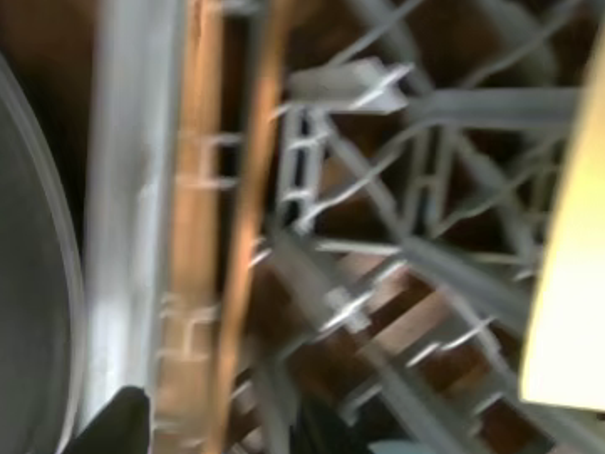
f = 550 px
**Which would the camera see as farther away: the point at (158, 9) or the point at (602, 290)?**
point at (602, 290)

**What's the distance from my viewpoint to the point at (486, 221) (centimetres)? Digits only.**
22.8

**Roughly how far is the point at (486, 221) from the point at (602, 290) in the actual scene (centimetres)? Digits only.**
9.3

**the point at (594, 30) further from lens than the point at (25, 98)
Write 1 for yes and 0 for no.**
1

